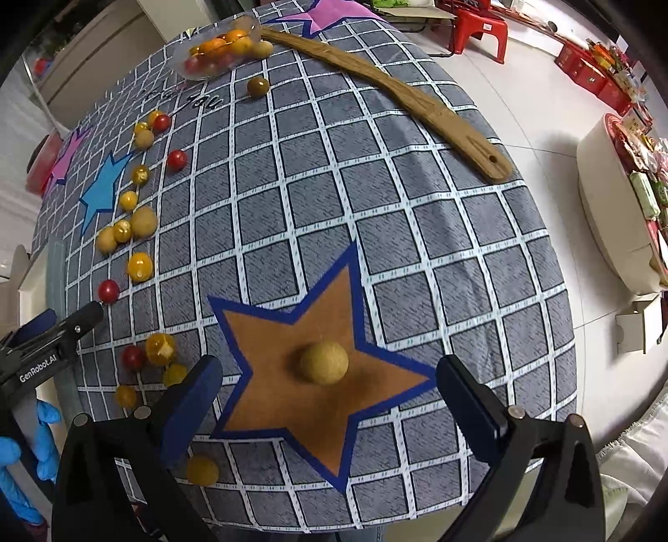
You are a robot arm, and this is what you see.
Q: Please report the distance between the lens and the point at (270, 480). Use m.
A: 0.137
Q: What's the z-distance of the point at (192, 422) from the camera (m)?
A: 0.074
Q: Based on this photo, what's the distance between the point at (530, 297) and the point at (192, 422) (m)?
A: 0.201
